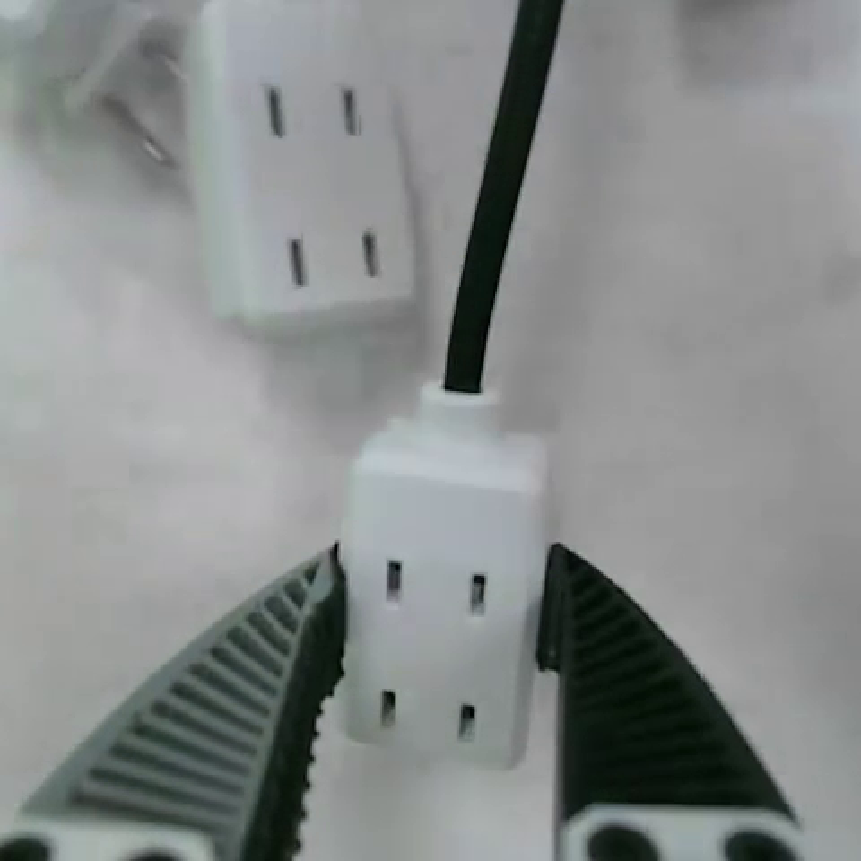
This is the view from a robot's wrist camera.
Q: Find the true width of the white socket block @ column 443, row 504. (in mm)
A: 28
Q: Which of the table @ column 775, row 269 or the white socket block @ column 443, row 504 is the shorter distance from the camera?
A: white socket block
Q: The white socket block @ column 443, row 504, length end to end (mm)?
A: 51
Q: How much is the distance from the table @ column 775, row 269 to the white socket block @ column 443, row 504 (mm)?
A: 72
